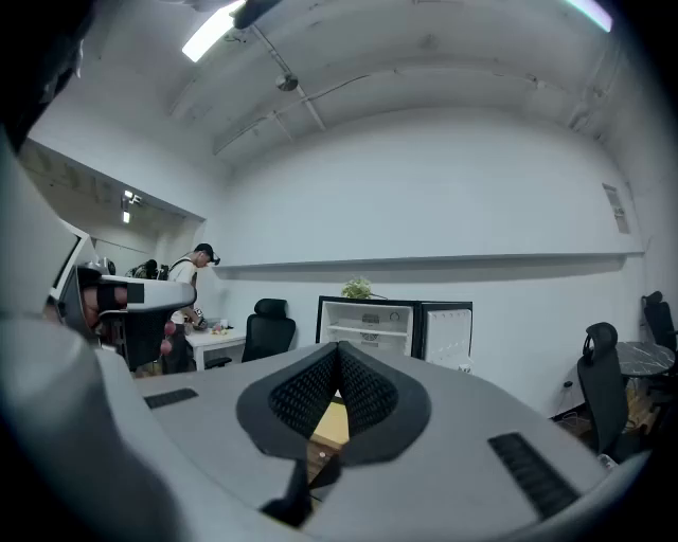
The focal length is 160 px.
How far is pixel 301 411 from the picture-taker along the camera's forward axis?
0.066 m

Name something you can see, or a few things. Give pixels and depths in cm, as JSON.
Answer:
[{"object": "small green plant", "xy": [358, 288], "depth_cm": 72.4}]

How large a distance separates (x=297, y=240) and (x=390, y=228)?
27.32 inches

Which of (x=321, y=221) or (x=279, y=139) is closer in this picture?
(x=321, y=221)

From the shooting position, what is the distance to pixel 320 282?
1175 millimetres

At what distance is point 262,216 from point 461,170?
5.562 ft

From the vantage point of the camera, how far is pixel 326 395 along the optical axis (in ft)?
0.289

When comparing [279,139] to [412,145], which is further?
[279,139]

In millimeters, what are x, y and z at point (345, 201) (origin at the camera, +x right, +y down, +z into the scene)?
(41, -488, 1114)

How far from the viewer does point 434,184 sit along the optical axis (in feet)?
2.910

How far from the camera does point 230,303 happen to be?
1540 mm

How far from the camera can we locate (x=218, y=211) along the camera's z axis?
1810 mm

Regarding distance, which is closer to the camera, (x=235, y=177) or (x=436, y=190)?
(x=436, y=190)

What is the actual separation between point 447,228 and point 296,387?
1.041 m

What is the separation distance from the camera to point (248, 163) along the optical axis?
5.987 ft

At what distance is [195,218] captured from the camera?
63.13 inches

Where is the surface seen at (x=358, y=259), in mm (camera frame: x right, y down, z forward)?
(117, -56, 1009)

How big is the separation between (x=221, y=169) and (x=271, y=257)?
1789mm
